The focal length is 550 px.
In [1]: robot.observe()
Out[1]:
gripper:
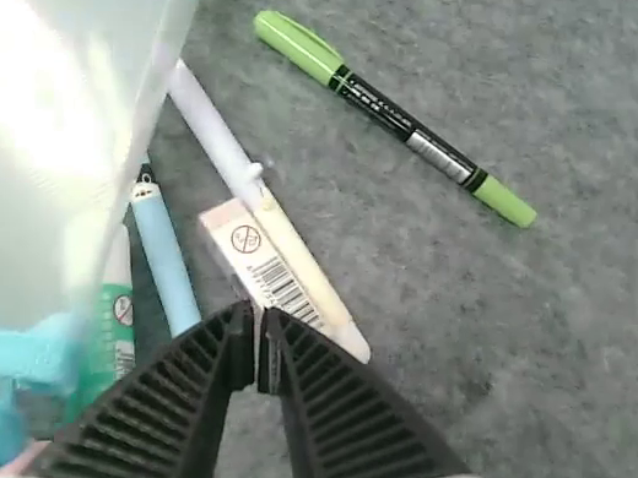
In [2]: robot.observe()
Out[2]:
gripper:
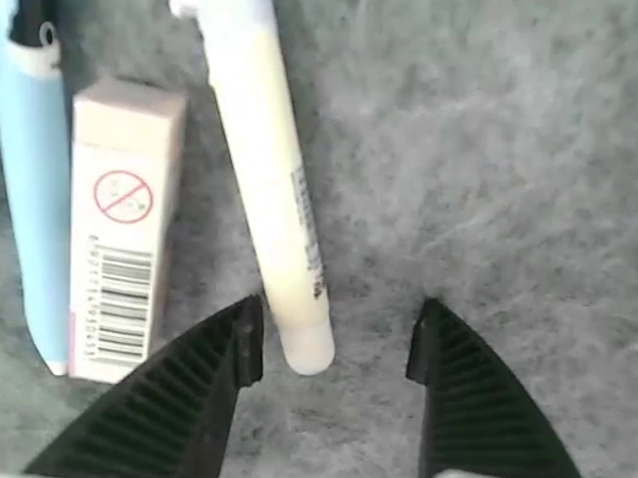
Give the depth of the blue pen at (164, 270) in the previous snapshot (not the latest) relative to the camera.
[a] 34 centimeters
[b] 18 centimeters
b
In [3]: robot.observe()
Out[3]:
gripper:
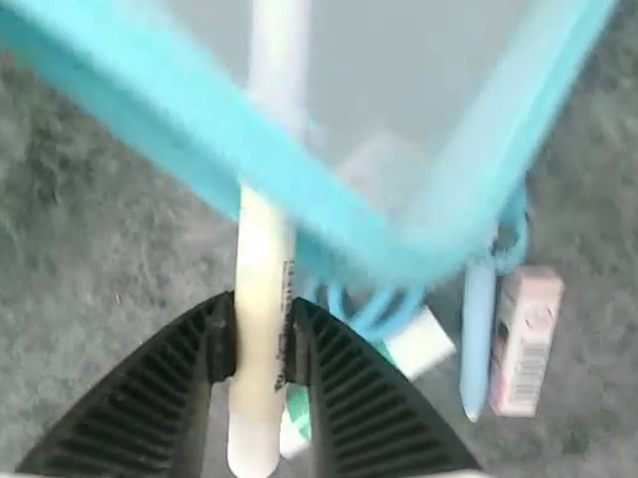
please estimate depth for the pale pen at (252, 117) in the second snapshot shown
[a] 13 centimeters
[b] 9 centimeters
b
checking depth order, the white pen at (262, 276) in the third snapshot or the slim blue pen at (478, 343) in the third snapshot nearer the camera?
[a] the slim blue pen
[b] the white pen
b
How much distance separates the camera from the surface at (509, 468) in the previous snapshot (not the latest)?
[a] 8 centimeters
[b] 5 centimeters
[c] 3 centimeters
a
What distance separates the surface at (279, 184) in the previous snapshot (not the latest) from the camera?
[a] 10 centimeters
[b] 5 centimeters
a
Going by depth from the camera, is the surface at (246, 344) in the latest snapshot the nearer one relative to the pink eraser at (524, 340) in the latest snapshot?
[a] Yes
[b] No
a
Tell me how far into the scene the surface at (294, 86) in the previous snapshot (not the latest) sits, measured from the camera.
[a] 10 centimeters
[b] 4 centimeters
a
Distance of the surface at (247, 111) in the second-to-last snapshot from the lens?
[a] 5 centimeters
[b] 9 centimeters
b
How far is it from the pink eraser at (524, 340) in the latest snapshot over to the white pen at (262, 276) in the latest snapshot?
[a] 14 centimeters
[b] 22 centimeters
a
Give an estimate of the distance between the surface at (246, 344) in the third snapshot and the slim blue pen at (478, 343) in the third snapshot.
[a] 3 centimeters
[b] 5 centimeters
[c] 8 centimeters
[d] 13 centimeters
d
